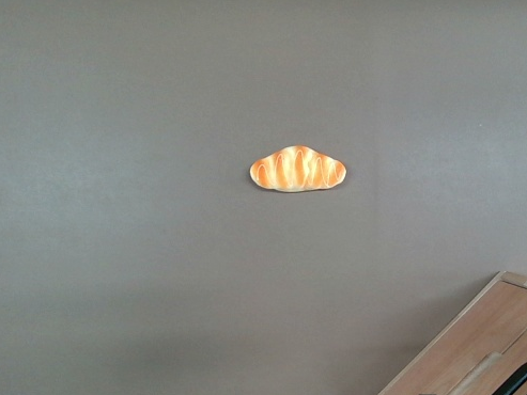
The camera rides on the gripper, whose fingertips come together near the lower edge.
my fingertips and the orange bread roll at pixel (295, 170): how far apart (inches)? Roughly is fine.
Approximately 18 inches
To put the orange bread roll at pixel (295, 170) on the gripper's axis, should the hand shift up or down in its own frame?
Up
